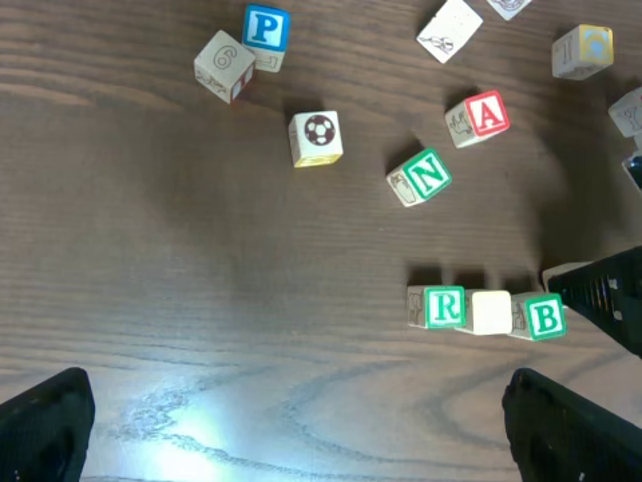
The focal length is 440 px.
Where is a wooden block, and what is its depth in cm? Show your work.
Position in the image: (225, 60)
Edge pixels: (208, 87), (242, 45)
Apparent size = sqrt((242 - 208)^2 + (87 - 45)^2) = 54 px
True size: about 3.6 cm
Distance = focal length * true size / apparent size = 440 * 3.6 / 54 = 29.3 cm
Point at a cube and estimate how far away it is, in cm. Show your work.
Position in the image: (420, 178)
Edge pixels: (396, 195), (443, 163)
Apparent size = sqrt((443 - 396)^2 + (195 - 163)^2) = 57 px
True size: about 3.9 cm
Distance = focal length * true size / apparent size = 440 * 3.9 / 57 = 30.1 cm
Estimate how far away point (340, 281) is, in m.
0.322
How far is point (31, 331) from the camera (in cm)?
28.4
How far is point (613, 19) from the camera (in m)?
0.380
